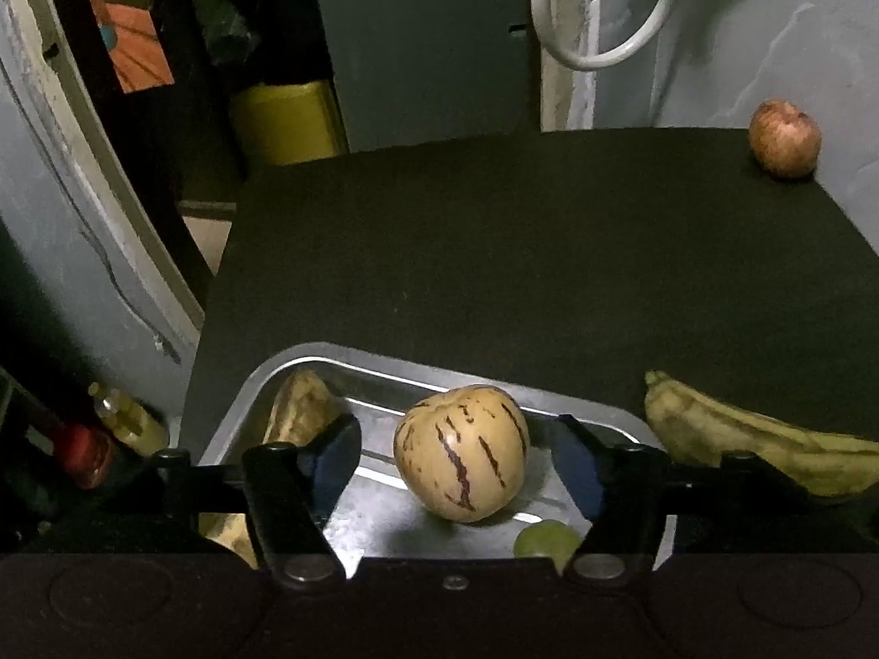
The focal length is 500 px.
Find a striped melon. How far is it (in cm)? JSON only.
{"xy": [460, 462], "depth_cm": 16.4}
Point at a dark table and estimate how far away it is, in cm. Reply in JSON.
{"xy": [549, 248], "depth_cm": 30.0}
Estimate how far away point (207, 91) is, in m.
1.199
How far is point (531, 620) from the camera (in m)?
0.047
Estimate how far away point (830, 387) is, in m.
0.218
